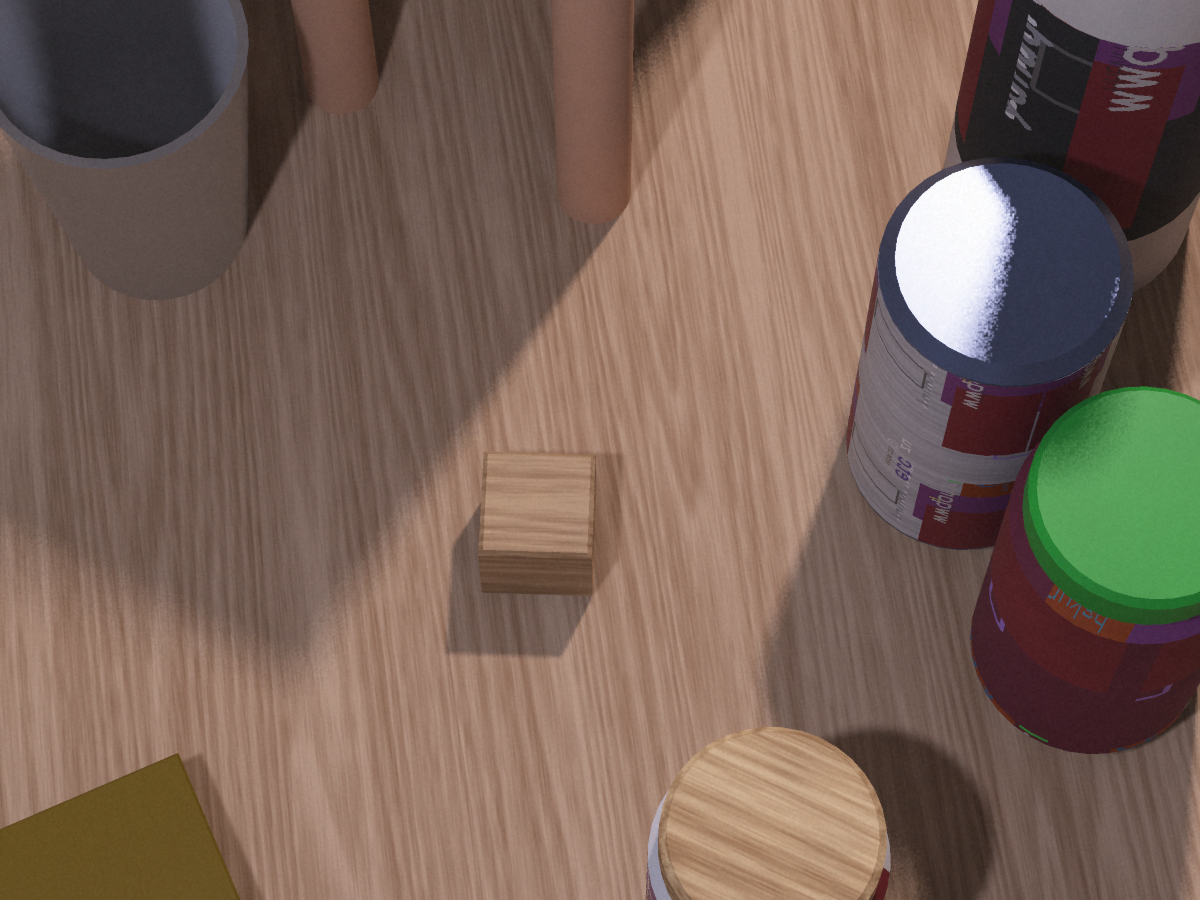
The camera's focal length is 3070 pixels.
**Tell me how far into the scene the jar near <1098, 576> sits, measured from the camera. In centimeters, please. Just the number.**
76.1

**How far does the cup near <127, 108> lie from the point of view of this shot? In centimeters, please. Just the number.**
91.7

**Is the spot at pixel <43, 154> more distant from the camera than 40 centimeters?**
Yes.

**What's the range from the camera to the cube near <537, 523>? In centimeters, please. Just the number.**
85.9

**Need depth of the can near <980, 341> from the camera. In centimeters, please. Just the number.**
78.1

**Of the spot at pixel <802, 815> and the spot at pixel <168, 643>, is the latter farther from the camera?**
Yes.

